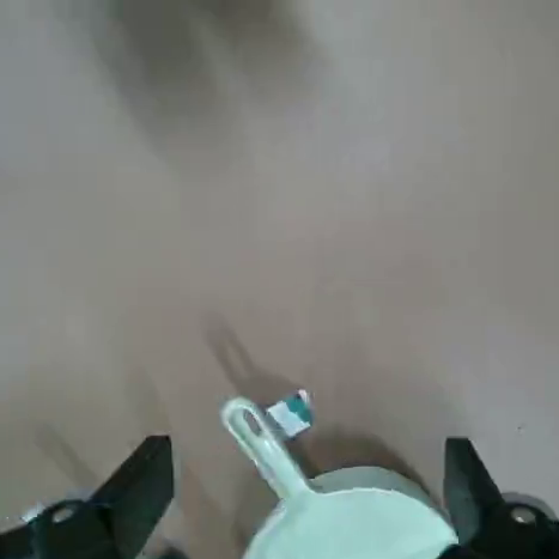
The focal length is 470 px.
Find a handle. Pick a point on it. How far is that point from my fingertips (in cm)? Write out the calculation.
Where the fingertips would meet: at (311, 444), depth ≈ 15.6 cm
Handle: at (244, 419), depth ≈ 44.4 cm
Ahead = object depth − fingertip depth = 44.4 − 15.6 = 28.8 cm
Right of the fingertips ≈ -7.9 cm
Down from the fingertips ≈ 7.0 cm
Total distance = √(ahead² + right² + down²) = √(28.8² + (-7.9)² + 7.0²) = 30.7 cm
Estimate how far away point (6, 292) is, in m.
0.507
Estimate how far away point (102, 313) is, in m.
0.504
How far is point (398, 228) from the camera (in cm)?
47.4
